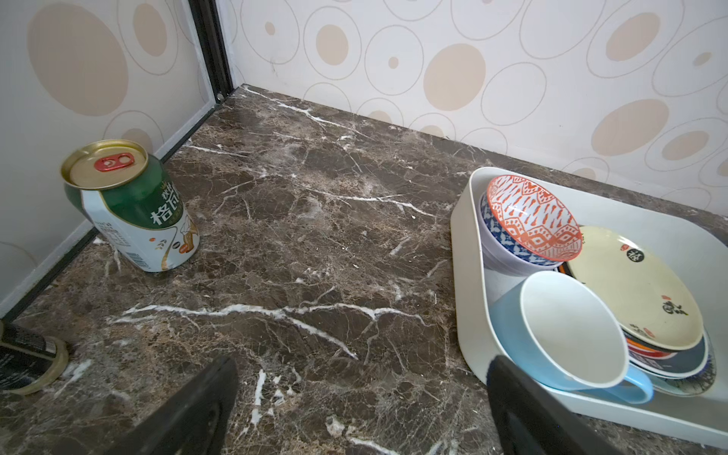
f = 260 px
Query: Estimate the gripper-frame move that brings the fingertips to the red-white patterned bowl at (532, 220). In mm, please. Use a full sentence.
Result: In the gripper's frame, the offset from the fingertips to the red-white patterned bowl at (532, 220) is 233mm right, 59mm down and 245mm forward.
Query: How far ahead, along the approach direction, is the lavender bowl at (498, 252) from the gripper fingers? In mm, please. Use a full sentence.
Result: The forward offset of the lavender bowl at (498, 252) from the gripper's fingertips along the approach axis is 185mm.
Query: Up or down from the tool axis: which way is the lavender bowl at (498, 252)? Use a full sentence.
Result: For pointing at the lavender bowl at (498, 252), the required vertical shift in gripper coordinates is down.
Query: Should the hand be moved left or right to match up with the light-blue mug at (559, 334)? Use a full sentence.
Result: Horizontally, the light-blue mug at (559, 334) is offset from the gripper to the right.
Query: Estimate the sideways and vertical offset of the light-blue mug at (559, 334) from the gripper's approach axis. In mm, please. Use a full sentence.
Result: The alignment correction needed for the light-blue mug at (559, 334) in the tool frame is 198mm right and 114mm down.
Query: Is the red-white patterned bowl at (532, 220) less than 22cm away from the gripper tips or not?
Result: no
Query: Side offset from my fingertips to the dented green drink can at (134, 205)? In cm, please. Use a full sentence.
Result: For the fingers to line up with the dented green drink can at (134, 205), the hand should shift 17.7cm left.
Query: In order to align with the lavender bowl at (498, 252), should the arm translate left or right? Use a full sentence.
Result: With respect to the fingers, the lavender bowl at (498, 252) is located on the right.
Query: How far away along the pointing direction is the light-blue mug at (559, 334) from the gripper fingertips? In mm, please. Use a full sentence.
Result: The remaining forward travel before the fingers are even with the light-blue mug at (559, 334) is 116mm.
